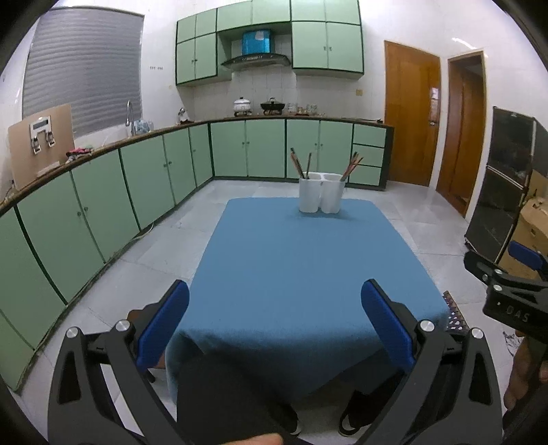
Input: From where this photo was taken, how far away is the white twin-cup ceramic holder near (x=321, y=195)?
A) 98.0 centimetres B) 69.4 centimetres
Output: B
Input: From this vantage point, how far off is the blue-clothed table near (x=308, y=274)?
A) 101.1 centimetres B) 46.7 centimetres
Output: B
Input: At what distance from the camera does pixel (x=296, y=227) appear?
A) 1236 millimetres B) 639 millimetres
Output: B
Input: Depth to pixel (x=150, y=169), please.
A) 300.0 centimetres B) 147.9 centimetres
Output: B
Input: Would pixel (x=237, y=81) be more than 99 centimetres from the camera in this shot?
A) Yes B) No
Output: A
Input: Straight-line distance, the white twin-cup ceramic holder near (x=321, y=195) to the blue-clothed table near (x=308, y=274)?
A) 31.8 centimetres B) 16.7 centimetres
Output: A
